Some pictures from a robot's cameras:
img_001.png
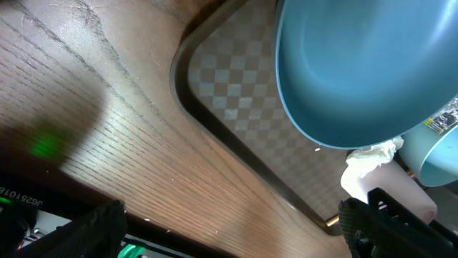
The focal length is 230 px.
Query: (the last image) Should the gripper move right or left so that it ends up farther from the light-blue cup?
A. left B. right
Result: A.
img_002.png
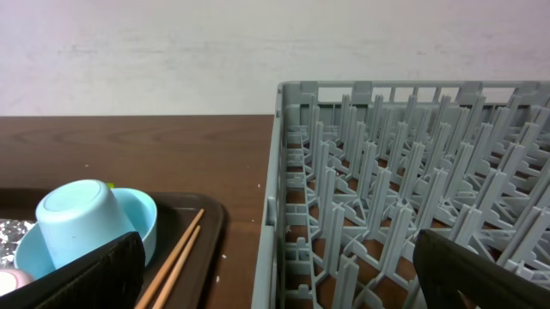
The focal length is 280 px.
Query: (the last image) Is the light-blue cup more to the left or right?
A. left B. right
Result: A.
